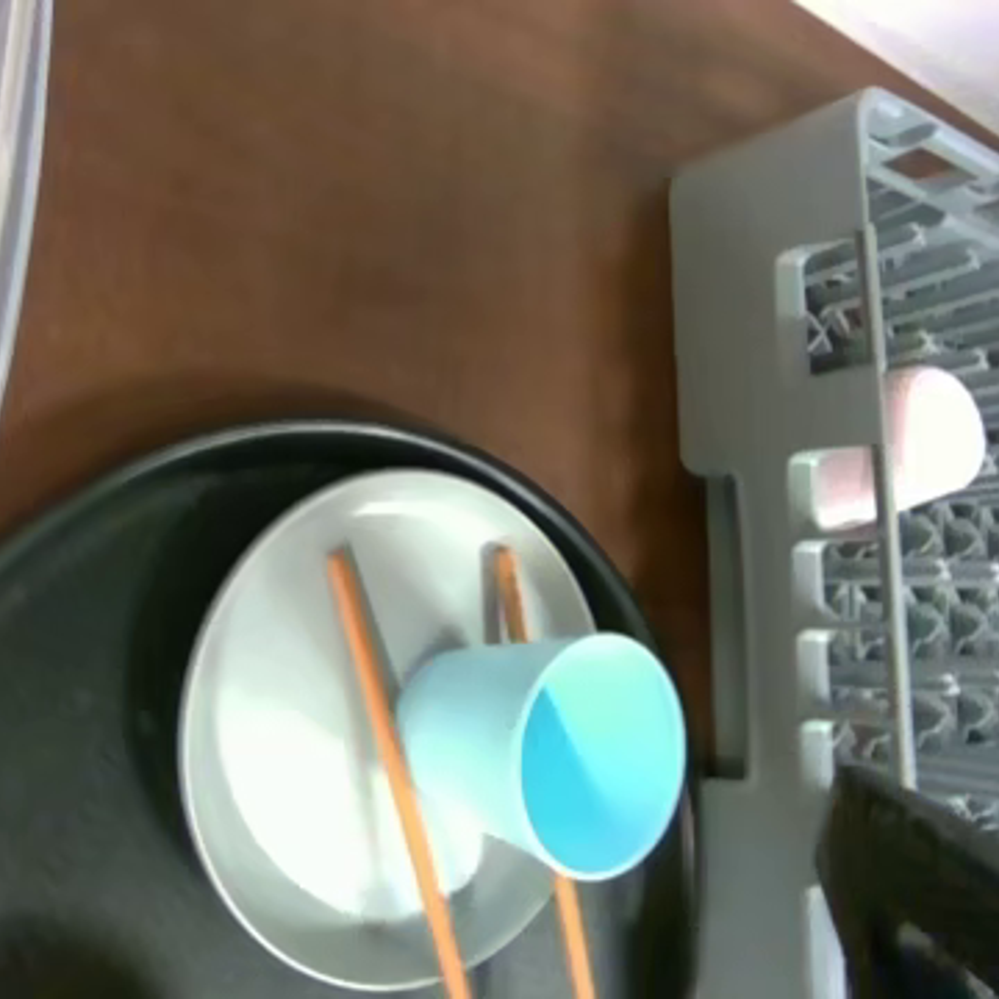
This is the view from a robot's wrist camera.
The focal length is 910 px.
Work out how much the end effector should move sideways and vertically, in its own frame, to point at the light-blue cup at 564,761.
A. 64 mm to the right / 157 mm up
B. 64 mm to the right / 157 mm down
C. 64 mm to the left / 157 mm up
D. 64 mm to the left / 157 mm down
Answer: B
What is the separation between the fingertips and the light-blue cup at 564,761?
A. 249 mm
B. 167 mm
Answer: A
